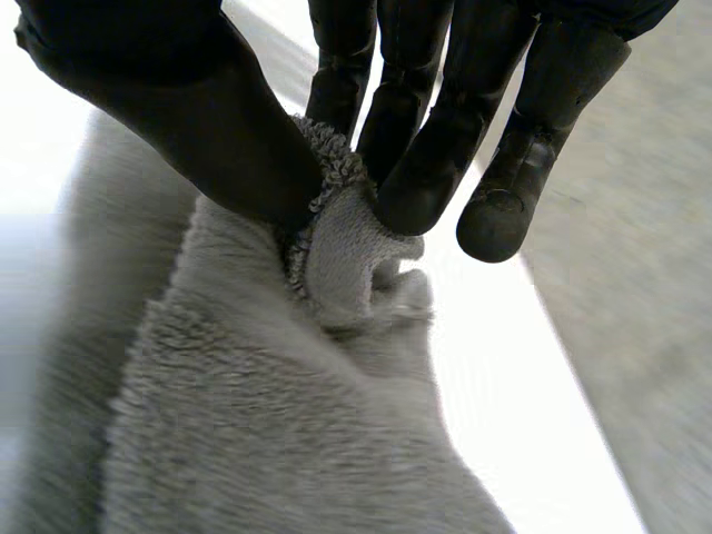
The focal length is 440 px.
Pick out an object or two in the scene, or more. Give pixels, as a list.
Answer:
- fluffy towel (334,250)

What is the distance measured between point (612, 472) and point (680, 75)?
49.7 centimetres

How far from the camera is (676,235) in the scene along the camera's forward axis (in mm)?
522

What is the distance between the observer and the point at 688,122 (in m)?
0.54

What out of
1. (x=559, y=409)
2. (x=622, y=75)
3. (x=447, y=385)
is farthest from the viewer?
(x=622, y=75)

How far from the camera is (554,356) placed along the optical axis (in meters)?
0.53

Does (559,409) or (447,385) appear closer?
(447,385)

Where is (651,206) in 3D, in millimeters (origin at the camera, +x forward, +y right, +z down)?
(547, 377, -72)

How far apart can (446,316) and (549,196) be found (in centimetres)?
36.5

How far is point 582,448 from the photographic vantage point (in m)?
0.47

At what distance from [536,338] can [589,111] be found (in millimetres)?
345

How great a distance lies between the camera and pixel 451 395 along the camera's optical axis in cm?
32.1

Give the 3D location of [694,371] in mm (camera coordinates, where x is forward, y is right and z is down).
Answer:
(488, 385, 121)

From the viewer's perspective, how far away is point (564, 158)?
633mm

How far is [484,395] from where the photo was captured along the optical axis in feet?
1.18

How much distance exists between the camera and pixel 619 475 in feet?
1.67

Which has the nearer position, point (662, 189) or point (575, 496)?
point (575, 496)
